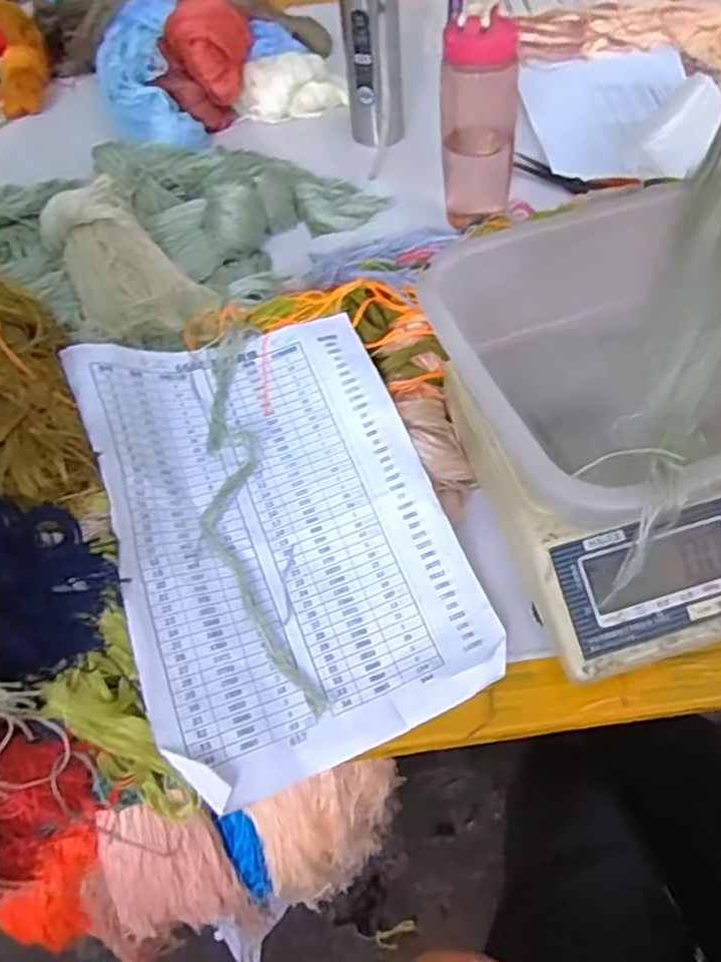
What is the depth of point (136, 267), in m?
0.593
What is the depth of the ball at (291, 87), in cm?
86.5
